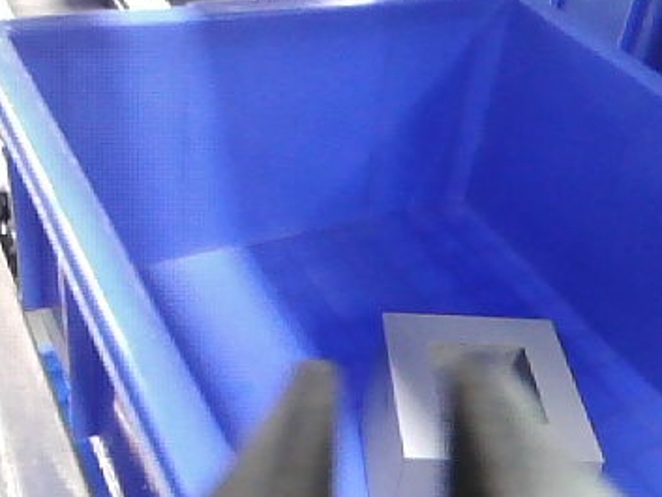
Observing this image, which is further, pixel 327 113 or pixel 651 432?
pixel 327 113

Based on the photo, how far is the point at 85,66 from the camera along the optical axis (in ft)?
1.61

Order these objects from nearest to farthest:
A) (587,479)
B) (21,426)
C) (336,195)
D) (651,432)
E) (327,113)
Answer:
(587,479)
(21,426)
(651,432)
(327,113)
(336,195)

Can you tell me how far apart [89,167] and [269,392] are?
16.3 centimetres

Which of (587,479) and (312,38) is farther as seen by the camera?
(312,38)

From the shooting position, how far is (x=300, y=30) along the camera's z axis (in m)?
0.54

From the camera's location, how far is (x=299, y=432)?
4.07 inches

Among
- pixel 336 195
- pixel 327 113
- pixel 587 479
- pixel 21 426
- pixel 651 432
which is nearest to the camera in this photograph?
pixel 587 479

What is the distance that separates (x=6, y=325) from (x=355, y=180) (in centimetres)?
24.1

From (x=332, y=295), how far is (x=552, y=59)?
0.21 m

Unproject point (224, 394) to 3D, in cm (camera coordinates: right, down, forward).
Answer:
(-5.8, 8.0, 51.7)

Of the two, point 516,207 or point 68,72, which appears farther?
point 516,207

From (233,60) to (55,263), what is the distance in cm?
14.9

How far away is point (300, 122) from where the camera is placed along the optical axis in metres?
0.58

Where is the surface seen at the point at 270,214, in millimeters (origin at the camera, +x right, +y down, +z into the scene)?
(-40, -23, 615)

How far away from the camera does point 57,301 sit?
518mm

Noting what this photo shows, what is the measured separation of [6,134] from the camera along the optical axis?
0.42m

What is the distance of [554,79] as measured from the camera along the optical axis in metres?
0.58

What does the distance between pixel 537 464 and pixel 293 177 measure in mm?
519

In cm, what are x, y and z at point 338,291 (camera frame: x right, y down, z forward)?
(0.5, 2.8, 59.6)

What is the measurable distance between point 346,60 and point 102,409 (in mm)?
254

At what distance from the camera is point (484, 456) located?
0.314ft

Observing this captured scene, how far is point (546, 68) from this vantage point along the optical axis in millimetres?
586
